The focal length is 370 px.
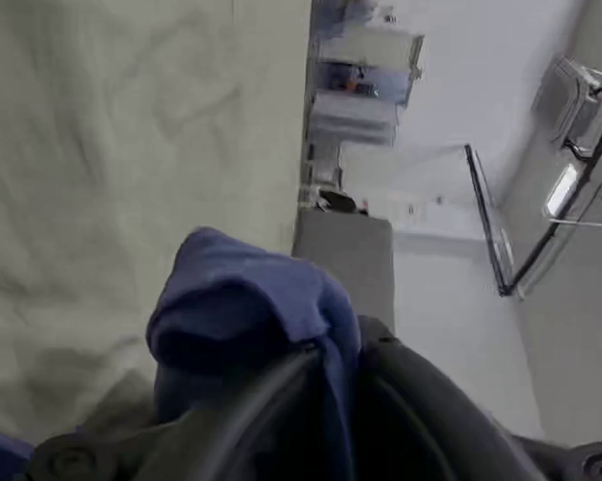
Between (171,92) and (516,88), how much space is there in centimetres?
837.2

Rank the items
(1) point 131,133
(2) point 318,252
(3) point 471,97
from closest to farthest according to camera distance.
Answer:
(1) point 131,133, (2) point 318,252, (3) point 471,97

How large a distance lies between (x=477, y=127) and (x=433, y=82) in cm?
156.3

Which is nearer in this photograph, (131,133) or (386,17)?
(131,133)

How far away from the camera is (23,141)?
16.8 cm

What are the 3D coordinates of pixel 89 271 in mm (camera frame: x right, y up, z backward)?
(-165, -30, -264)

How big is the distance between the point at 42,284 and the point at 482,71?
8122 mm

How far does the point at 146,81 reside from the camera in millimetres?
282

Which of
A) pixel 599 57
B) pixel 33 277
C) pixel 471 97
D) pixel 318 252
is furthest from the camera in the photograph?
pixel 471 97

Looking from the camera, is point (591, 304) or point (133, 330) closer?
point (133, 330)

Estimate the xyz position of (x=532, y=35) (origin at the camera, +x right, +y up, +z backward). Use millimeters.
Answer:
(4673, 3989, -5626)

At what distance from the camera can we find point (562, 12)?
509.7 cm

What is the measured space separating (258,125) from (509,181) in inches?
364.76

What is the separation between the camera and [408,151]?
26.665 ft

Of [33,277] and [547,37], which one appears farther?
[547,37]

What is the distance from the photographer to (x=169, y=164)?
0.367 metres

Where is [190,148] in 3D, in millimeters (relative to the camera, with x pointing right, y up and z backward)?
(-130, 102, -410)

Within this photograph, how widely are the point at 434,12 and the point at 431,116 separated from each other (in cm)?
233.1

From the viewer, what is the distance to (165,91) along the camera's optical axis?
321 millimetres

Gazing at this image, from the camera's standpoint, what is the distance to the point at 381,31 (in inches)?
241.66

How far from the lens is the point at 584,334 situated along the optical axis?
17.500 feet

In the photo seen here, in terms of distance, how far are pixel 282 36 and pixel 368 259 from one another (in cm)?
132.3

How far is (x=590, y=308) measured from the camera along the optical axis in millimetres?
5208
